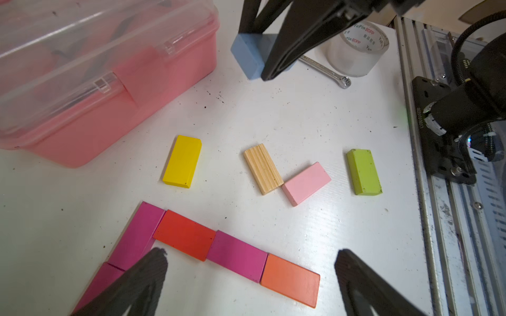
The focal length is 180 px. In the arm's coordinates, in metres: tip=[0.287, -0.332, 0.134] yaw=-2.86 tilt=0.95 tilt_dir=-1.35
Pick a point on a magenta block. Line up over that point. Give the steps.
Magenta block: at (236, 255)
Where the gripper would land: (243, 255)
Gap right in the image: about -0.007 m
Gap up in the image: about 0.000 m
Image right, in the arm's axes = (cos(yaw), sin(yaw)) = (cos(-2.86), sin(-2.86)) = (-0.961, -0.278)
Image up, in the arm's axes = (-sin(yaw), cos(yaw)) = (0.278, -0.961)
Move = gap right * image right + gap up * image up = -0.007 * (-0.961, -0.278) + 0.000 * (0.278, -0.961) = (0.007, 0.002) m
New position = tip + move = (0.287, -0.332) + (0.007, 0.002) = (0.294, -0.330) m
Distance to move = sqrt(0.007^2 + 0.002^2) = 0.007 m
Lined up before the move (within 0.02 m)? 0.007 < 0.02, so yes
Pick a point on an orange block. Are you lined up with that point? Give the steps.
Orange block: at (290, 279)
Where the gripper would land: (243, 255)
Gap right in the image: about 0.050 m
Gap up in the image: about -0.020 m
Image right, in the arm's axes = (cos(yaw), sin(yaw)) = (cos(-2.86), sin(-2.86)) = (-0.961, -0.278)
Image up, in the arm's axes = (-sin(yaw), cos(yaw)) = (0.278, -0.961)
Move = gap right * image right + gap up * image up = 0.050 * (-0.961, -0.278) + (-0.020) * (0.278, -0.961) = (-0.054, 0.005) m
New position = tip + move = (0.287, -0.332) + (-0.054, 0.005) = (0.233, -0.327) m
Distance to move = sqrt((-0.054)^2 + 0.005^2) = 0.054 m
Lined up (within 0.02 m)? 0.054 >= 0.02, so no
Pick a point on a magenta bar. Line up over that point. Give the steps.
Magenta bar: at (137, 235)
Where the gripper would land: (243, 255)
Gap right in the image: about -0.111 m
Gap up in the image: about 0.017 m
Image right, in the arm's axes = (cos(yaw), sin(yaw)) = (cos(-2.86), sin(-2.86)) = (-0.961, -0.278)
Image up, in the arm's axes = (-sin(yaw), cos(yaw)) = (0.278, -0.961)
Move = gap right * image right + gap up * image up = -0.111 * (-0.961, -0.278) + 0.017 * (0.278, -0.961) = (0.111, 0.015) m
New position = tip + move = (0.287, -0.332) + (0.111, 0.015) = (0.398, -0.317) m
Distance to move = sqrt(0.111^2 + 0.015^2) = 0.112 m
Lined up before the move (within 0.02 m)? 0.112 >= 0.02, so no
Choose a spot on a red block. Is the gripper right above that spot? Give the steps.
Red block: at (185, 235)
Where the gripper would land: (243, 255)
Gap right in the image: about -0.063 m
Gap up in the image: about 0.018 m
Image right, in the arm's axes = (cos(yaw), sin(yaw)) = (cos(-2.86), sin(-2.86)) = (-0.961, -0.278)
Image up, in the arm's axes = (-sin(yaw), cos(yaw)) = (0.278, -0.961)
Move = gap right * image right + gap up * image up = -0.063 * (-0.961, -0.278) + 0.018 * (0.278, -0.961) = (0.066, 0.000) m
New position = tip + move = (0.287, -0.332) + (0.066, 0.000) = (0.353, -0.332) m
Distance to move = sqrt(0.066^2 + 0.000^2) = 0.066 m
Lined up (within 0.02 m)? 0.066 >= 0.02, so no
